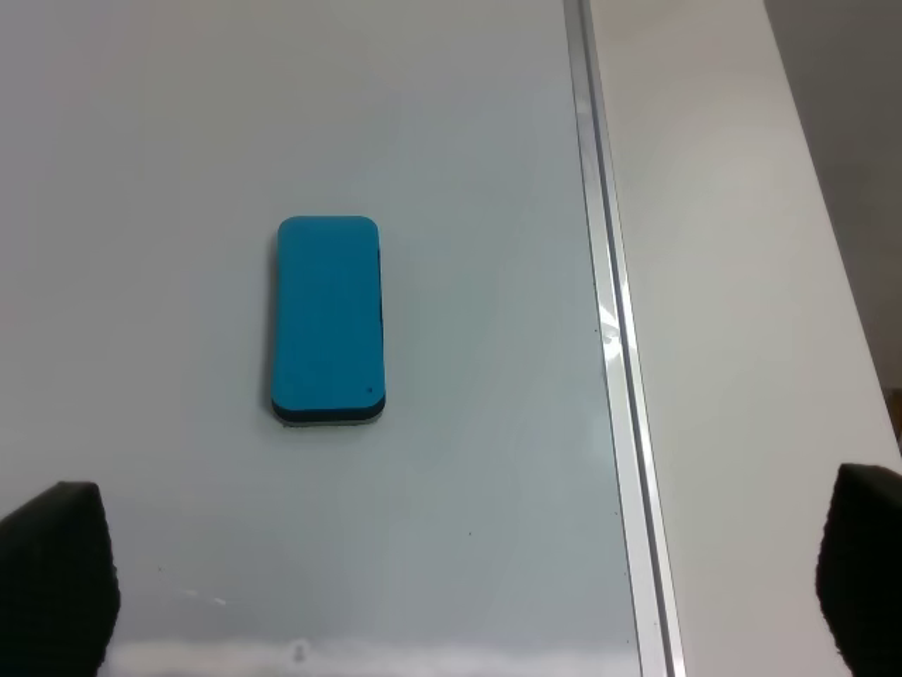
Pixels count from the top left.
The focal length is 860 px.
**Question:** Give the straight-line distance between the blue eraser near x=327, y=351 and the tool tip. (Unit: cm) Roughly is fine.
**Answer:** 30

